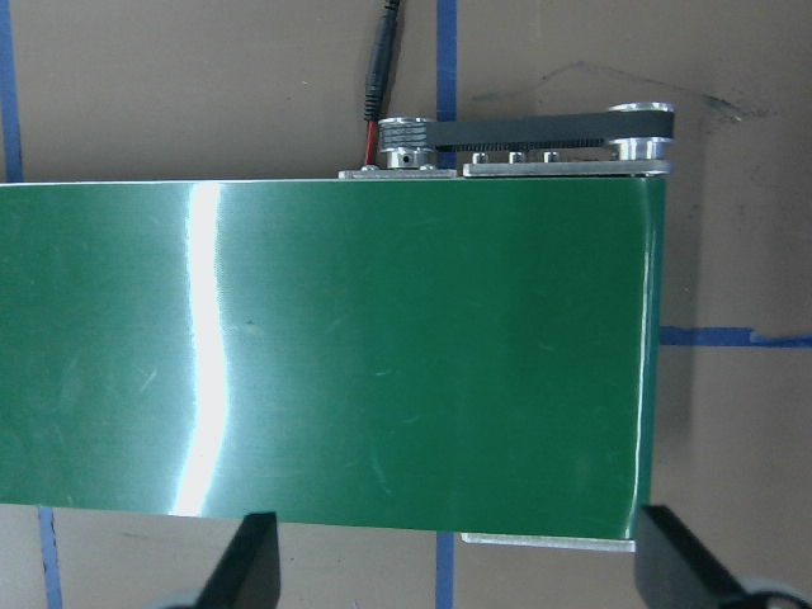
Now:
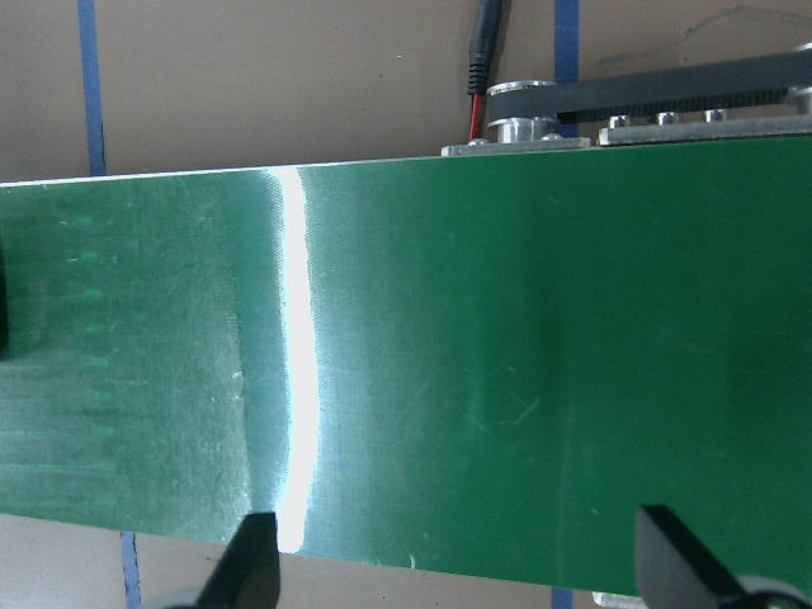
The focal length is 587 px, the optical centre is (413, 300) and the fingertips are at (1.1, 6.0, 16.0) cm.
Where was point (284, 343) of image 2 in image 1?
[192, 336]
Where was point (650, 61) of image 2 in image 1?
[513, 101]
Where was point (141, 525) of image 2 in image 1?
[60, 500]
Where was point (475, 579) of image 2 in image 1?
[375, 533]
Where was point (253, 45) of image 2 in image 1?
[171, 62]
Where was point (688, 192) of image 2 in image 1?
[529, 217]
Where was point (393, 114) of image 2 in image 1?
[299, 134]
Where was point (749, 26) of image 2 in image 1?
[588, 78]
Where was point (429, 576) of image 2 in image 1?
[334, 534]
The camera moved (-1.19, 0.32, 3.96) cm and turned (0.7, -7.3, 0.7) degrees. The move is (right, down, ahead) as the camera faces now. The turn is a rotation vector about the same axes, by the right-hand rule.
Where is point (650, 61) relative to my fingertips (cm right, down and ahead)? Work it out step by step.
Match in image 1: (513, 101)
Lens distortion: small
Corrected for the turn = (513, 101) rotated by (-0.7, 7.3, -0.7) degrees = (589, 101)
Parallax in x = 589 - 650 = -61 px
Pixels from centre = 589 - 413 = 176 px
Depth = (focal length * move right - pixels from centre * move ahead) / parallax = (587 * (-1.19) - 176 * 3.96) / (-61) = (-698.53 - 696.96) / (-61) = -1395.49 / (-61) = 22.9 cm
Right of the camera = (x - centre x) * depth / focal length = (650 - 413) * 22.9 / 587 = 9.2 cm
Down from the camera = (y - centre y) * depth / focal length = (61 - 300) * 22.9 / 587 = -9.3 cm
Offset = (right, down, depth) - fingertips = (9.2, -9.3, 22.9) - (1.1, 6.0, 16.0) = (8.1, -15.3, 6.9) cm
Between the fingers? no
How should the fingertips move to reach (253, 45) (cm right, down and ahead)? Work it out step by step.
Match in image 1: (171, 62)
Lens distortion: small
Corrected for the turn = (171, 62) rotated by (-0.7, 7.3, -0.7) degrees = (253, 83)
Parallax in y = 83 - 45 = 38 px
Pixels from centre = 83 - 300 = -217 px
Depth = (focal length * move down - pixels from centre * move ahead) / parallax = (587 * 0.32 - (-217) * 3.96) / 38 = (187.84 - (-859.32)) / 38 = 1047.16 / 38 = 27.6 cm
Right of the camera = (x - centre x) * depth / focal length = (253 - 413) * 27.6 / 587 = -7.5 cm
Down from the camera = (y - centre y) * depth / focal length = (45 - 300) * 27.6 / 587 = -12.0 cm
Offset = (right, down, depth) - fingertips = (-7.5, -12.0, 27.6) - (1.1, 6.0, 16.0) = (-8.6, -18.0, 11.6) cm
Between the fingers? no
